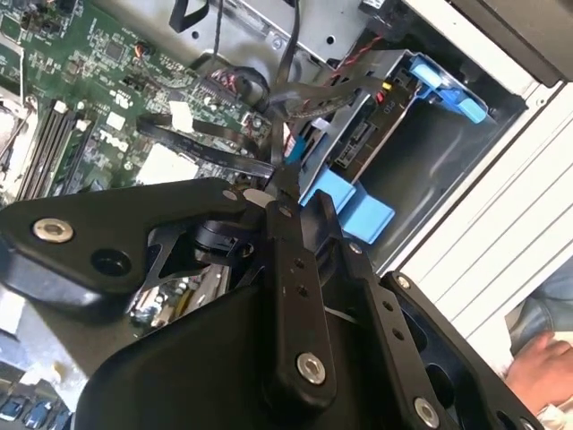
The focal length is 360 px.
the disk at (358, 134) z distance from camera: 197 mm.
the point at (64, 114) camera distance: 293 mm.
direct distance the point at (359, 165)–the disk at (358, 134): 18 mm.
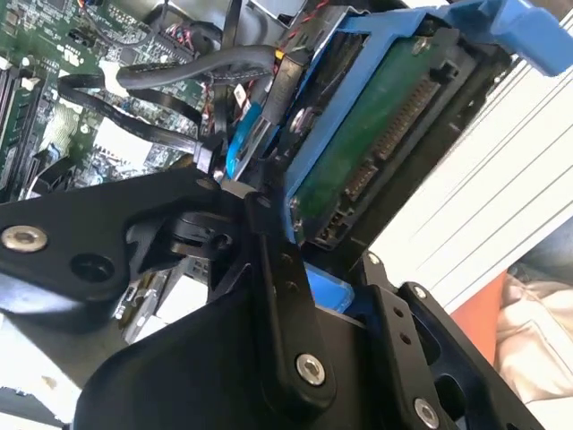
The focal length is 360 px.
the bright blue plug at (235, 150) z distance from camera: 228 mm.
the point at (168, 82) camera distance: 126 mm.
direct distance the bright blue plug at (235, 150)–the point at (168, 82): 103 mm.
